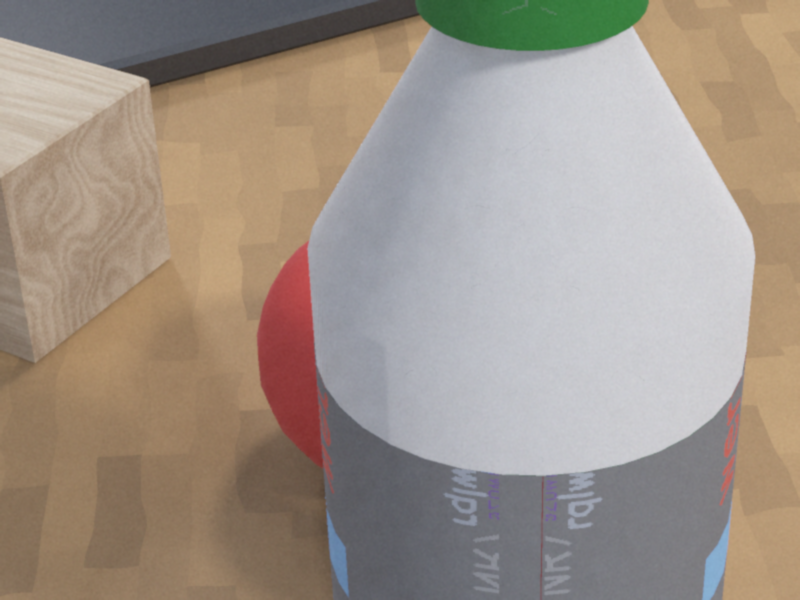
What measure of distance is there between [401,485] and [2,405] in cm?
19.2

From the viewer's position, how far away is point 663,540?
0.246 m

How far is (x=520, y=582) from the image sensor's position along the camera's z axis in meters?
0.244

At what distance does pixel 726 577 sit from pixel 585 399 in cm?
14.3

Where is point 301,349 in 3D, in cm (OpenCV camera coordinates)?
(-2.0, 1.0, 35.4)

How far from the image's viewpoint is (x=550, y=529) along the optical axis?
238 millimetres

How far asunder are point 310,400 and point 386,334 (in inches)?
4.98

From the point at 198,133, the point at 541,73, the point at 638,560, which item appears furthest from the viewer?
the point at 198,133

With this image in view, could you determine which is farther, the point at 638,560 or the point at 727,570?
the point at 727,570

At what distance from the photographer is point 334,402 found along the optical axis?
0.813 ft

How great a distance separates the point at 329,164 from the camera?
0.497m

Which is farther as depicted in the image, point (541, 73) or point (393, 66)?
point (393, 66)

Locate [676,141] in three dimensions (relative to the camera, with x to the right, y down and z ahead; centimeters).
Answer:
(3.6, -2.1, 23.1)

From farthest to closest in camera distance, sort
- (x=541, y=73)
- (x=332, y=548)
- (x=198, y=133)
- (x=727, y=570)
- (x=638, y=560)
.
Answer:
(x=198, y=133) → (x=727, y=570) → (x=332, y=548) → (x=638, y=560) → (x=541, y=73)

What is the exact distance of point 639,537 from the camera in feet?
0.798

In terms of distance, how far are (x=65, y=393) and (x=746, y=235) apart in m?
0.213

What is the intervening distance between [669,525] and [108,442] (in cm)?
18.4

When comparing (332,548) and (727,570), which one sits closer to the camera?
(332,548)

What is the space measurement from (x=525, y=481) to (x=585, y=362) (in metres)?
0.020

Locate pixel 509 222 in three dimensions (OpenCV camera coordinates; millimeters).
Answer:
(14, -10, 222)

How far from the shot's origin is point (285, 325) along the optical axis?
358 millimetres

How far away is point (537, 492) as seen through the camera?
234mm

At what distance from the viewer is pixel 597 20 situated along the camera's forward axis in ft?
0.706
